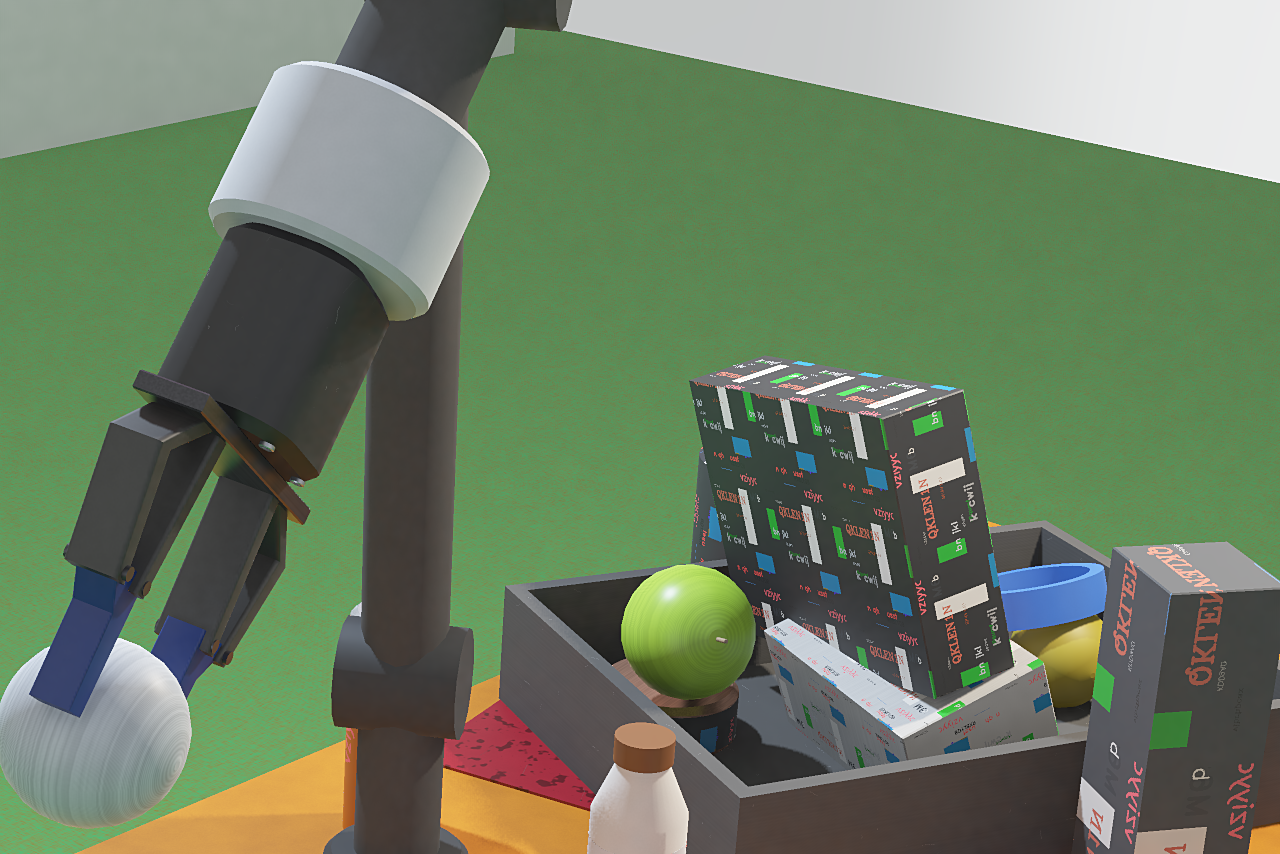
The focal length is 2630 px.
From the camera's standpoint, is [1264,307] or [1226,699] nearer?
[1226,699]

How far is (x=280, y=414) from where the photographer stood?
0.777 meters

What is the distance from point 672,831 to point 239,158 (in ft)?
1.865

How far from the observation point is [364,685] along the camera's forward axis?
1.306m

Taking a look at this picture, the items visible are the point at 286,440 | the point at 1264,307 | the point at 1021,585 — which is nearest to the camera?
the point at 286,440

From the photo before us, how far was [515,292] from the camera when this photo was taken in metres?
4.897

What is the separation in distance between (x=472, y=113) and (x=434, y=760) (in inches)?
202.40

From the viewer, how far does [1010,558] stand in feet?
5.787

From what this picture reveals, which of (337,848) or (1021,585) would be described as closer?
(337,848)

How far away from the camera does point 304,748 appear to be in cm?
301.6

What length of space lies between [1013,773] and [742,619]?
0.595ft

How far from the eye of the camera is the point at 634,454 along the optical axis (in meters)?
4.071

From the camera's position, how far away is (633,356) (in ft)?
14.967

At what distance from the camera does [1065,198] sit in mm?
5949

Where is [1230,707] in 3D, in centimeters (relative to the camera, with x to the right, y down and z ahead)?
(30.8, 14.6, 137.1)

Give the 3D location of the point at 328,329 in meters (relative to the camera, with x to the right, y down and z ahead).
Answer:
(-0.093, -0.029, 0.786)

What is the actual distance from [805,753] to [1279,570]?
2355mm
